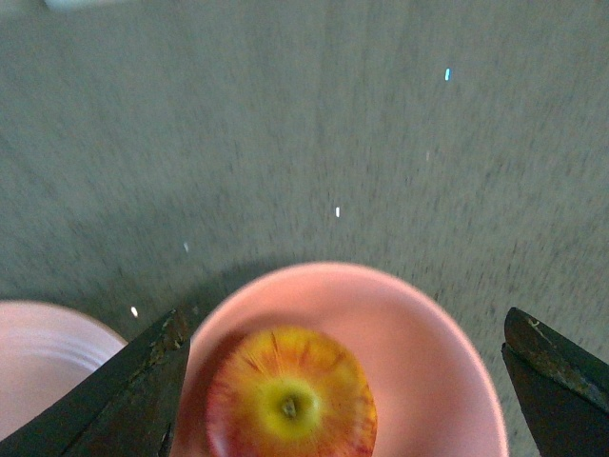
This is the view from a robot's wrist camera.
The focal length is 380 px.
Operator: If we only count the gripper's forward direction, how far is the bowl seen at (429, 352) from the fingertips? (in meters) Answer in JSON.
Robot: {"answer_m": 0.044}
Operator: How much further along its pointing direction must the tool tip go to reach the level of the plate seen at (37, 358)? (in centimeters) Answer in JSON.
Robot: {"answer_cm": 5.8}
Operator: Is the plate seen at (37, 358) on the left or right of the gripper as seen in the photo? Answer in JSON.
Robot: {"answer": "left"}
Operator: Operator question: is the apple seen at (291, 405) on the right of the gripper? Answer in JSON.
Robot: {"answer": false}
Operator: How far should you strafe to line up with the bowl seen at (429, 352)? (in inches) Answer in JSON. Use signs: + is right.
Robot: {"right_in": 1.9}
